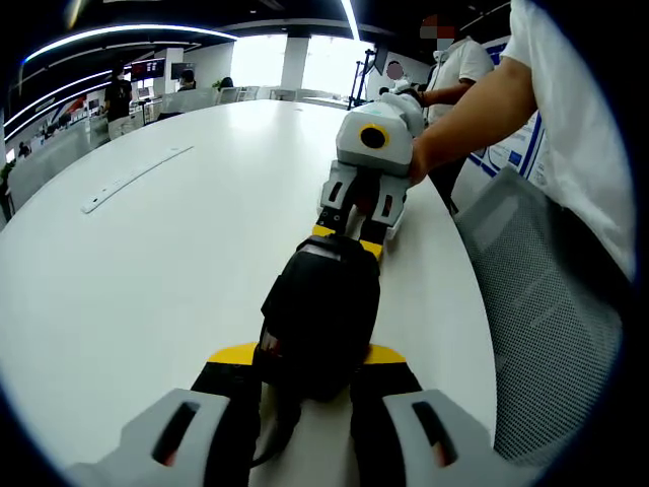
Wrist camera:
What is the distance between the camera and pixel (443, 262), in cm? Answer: Roughly 23.7 centimetres.
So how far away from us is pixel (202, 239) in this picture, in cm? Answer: Roughly 19.8 centimetres.
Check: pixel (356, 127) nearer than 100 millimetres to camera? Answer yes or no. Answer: No.
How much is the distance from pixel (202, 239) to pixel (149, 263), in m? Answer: Roughly 0.062 metres.
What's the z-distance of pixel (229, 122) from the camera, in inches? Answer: Roughly 25.3 inches.
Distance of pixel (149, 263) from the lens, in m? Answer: Roughly 0.162 metres.
